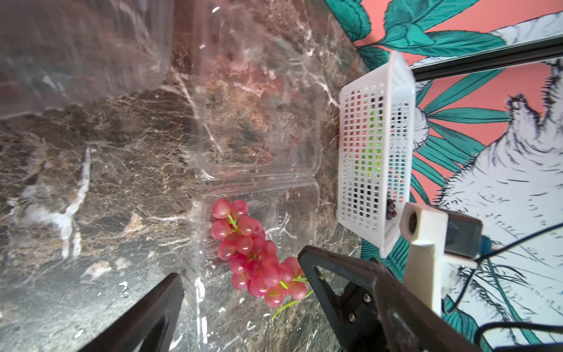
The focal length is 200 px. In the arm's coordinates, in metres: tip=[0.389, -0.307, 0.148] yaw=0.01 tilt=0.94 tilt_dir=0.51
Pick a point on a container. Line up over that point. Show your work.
Container: pixel (85, 50)
Where the gripper would land: (166, 224)
Error right in the picture ≈ -0.047 m
Error up in the picture ≈ 0.123 m
Picture right, in the arm's axes = (cos(yaw), sin(yaw)) = (cos(0.01), sin(0.01)) = (1.000, 0.010)
Picture up, in the arm's axes = (-sin(yaw), cos(yaw)) = (-0.010, 1.000)
Move = error right * picture right + error up * picture up = -0.047 * (1.000, 0.010) + 0.123 * (-0.010, 1.000) = (-0.048, 0.123) m
New position = tip + move = (0.389, -0.307) + (-0.048, 0.123) = (0.341, -0.184) m
Length of the move = sqrt((-0.048)^2 + 0.123^2) = 0.132 m
Lined up to begin with (within 0.02 m)? 0.132 >= 0.02, so no
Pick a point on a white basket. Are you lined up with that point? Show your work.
White basket: pixel (378, 106)
Where the gripper would land: (166, 224)
Error right in the picture ≈ 0.306 m
Error up in the picture ≈ 0.136 m
Picture right, in the arm's axes = (cos(yaw), sin(yaw)) = (cos(0.01), sin(0.01)) = (1.000, 0.010)
Picture up, in the arm's axes = (-sin(yaw), cos(yaw)) = (-0.010, 1.000)
Move = error right * picture right + error up * picture up = 0.306 * (1.000, 0.010) + 0.136 * (-0.010, 1.000) = (0.305, 0.139) m
New position = tip + move = (0.389, -0.307) + (0.305, 0.139) = (0.694, -0.168) m
Length of the move = sqrt(0.305^2 + 0.139^2) = 0.335 m
Lined up (within 0.02 m)? 0.335 >= 0.02, so no
